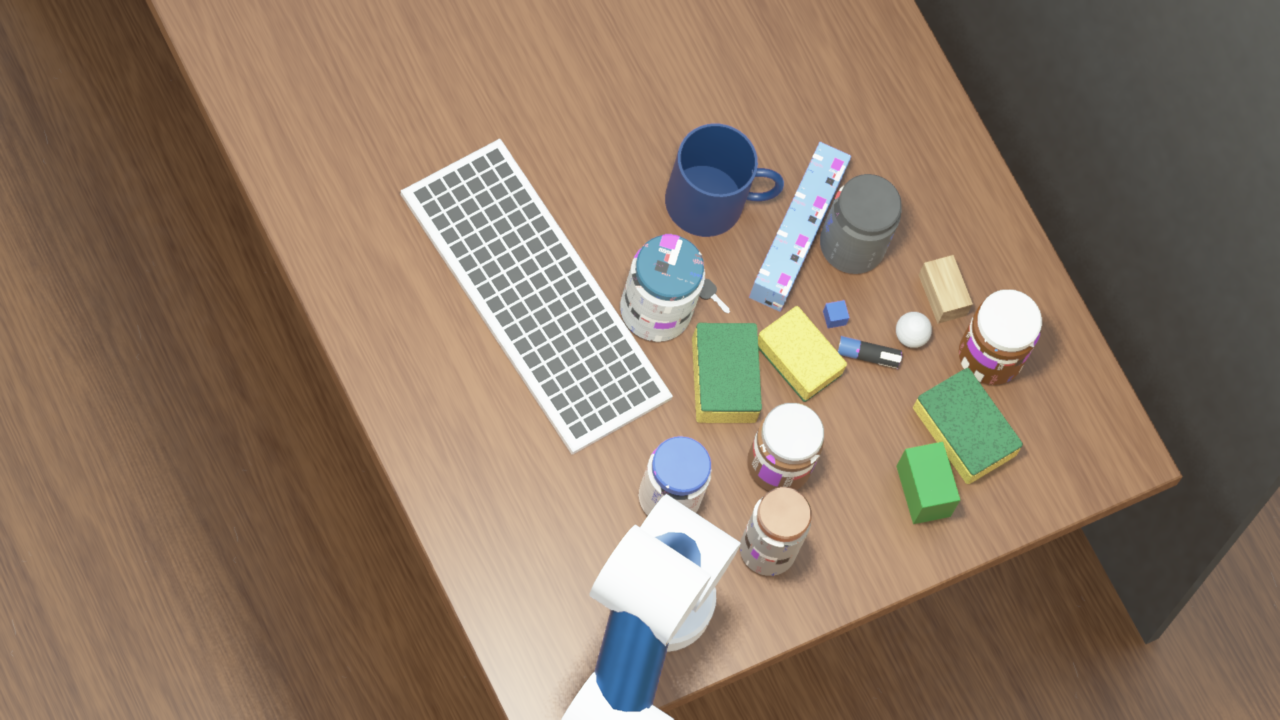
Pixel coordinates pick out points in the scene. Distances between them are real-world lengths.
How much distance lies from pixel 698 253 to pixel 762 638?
0.422m

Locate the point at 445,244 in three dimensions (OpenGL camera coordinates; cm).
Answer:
(-21.5, 12.8, -431.7)

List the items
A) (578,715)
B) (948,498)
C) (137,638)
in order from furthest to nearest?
(137,638)
(948,498)
(578,715)

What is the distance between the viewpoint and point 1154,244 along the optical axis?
4.603m

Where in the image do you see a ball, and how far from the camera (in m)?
(913, 329), 4.323 m

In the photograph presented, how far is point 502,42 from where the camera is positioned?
443.5 centimetres

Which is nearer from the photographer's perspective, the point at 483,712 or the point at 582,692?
the point at 582,692

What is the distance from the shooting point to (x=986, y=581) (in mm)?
5118

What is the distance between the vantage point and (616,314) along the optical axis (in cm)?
431.1

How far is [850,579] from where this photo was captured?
424.2 cm

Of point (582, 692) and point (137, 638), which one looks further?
point (137, 638)

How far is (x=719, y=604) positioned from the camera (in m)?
4.212

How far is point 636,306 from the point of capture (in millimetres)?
4257

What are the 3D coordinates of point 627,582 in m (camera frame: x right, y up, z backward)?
(-0.013, -0.223, -3.906)

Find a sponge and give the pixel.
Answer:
[726, 373]

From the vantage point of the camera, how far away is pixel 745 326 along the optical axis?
4.296 metres

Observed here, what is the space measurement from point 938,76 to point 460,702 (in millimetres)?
1064

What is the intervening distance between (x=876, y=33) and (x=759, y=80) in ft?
0.504

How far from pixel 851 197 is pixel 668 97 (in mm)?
277
